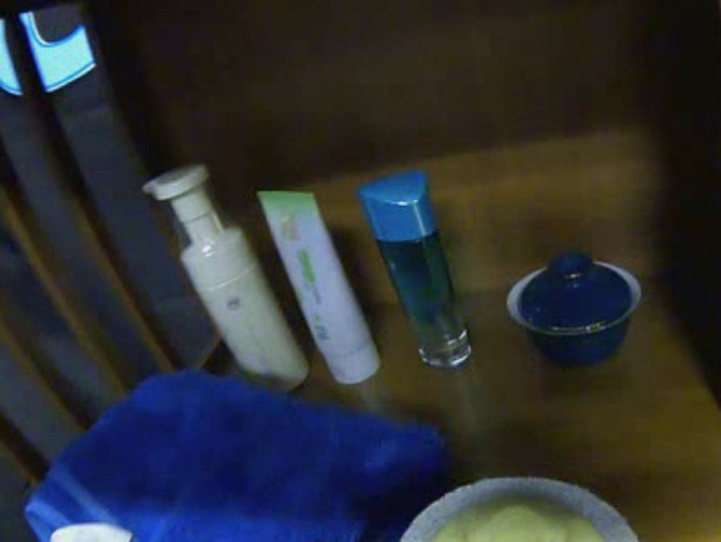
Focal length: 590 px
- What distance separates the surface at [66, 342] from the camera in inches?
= 13.2
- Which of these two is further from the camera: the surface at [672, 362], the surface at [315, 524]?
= surface at [672, 362]
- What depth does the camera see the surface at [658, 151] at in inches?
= 13.8
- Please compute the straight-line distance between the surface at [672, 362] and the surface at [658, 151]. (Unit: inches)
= 6.4
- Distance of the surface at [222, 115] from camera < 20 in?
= yes
